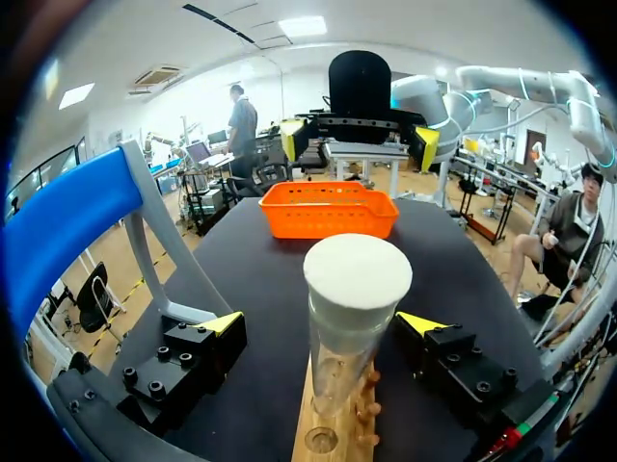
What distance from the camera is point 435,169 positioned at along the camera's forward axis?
12.389ft

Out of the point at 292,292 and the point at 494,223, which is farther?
the point at 494,223

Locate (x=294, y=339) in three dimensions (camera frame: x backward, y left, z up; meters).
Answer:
(-0.251, 0.032, -0.132)

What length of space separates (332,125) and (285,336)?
0.268 meters

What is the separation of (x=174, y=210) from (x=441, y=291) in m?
3.622

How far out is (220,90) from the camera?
4016 millimetres

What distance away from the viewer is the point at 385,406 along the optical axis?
163 mm

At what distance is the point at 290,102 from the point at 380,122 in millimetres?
5203

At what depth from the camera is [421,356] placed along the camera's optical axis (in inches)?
2.83

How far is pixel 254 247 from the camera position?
1.413 ft

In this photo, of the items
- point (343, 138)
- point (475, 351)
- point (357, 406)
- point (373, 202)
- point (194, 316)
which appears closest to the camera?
point (475, 351)

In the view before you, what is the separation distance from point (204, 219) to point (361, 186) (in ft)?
6.806

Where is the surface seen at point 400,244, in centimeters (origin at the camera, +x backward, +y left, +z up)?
(-42.4, -18.0, -0.9)

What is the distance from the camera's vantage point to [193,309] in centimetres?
26.7

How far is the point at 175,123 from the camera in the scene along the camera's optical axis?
12.185 feet

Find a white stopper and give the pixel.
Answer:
(357, 272)

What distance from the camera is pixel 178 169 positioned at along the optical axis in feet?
7.642

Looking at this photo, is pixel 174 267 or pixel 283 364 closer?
pixel 283 364
